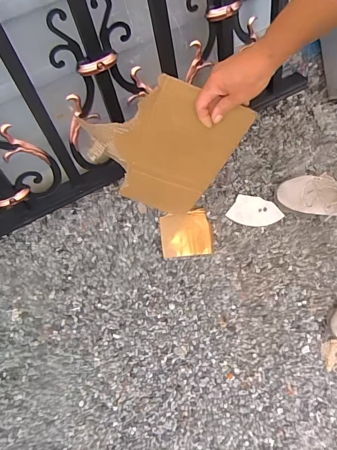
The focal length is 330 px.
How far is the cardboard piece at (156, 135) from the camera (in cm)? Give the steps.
Endpoints: (79, 119), (197, 200)
True size ≈ 26.1 cm
Size in pixels = √((197 − 79)² + (200 − 119)²) = 143 px
Distance from the camera = focal length × true size ÷ size in pixels = 330 × 26.1 ÷ 143 = 60.2 cm
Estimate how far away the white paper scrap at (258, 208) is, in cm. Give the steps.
Endpoints: (231, 206), (283, 218)
True size ≈ 14.0 cm
Size in pixels = √((283 − 231)² + (218 − 206)²) = 53 px
Distance from the camera = focal length × true size ÷ size in pixels = 330 × 14.0 ÷ 53 = 87.2 cm
